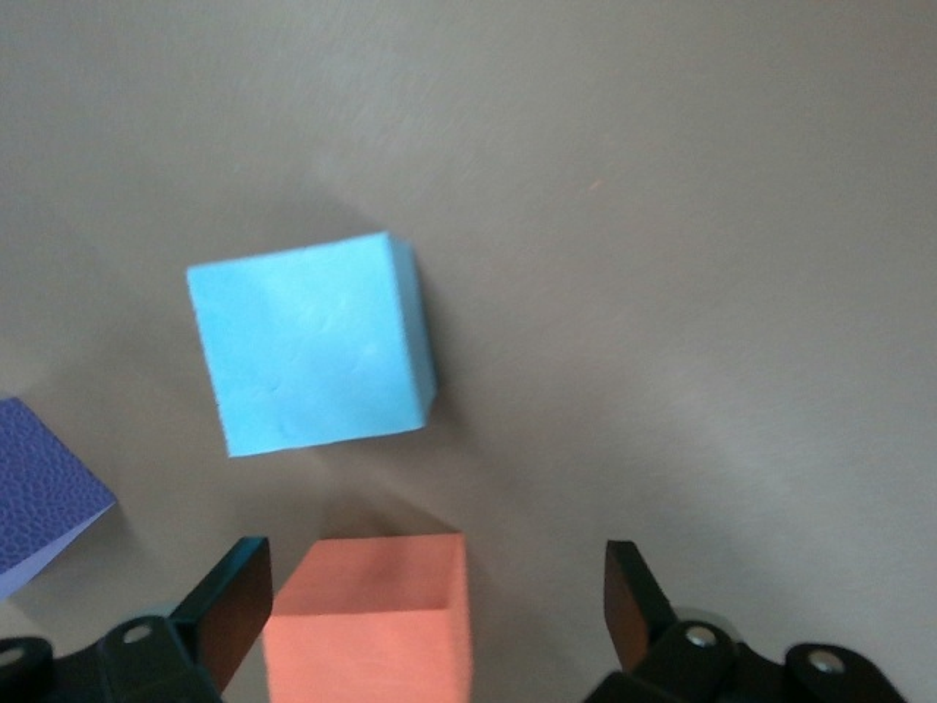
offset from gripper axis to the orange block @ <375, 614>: left: 21 mm; down: 21 mm
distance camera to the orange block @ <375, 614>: 180 mm
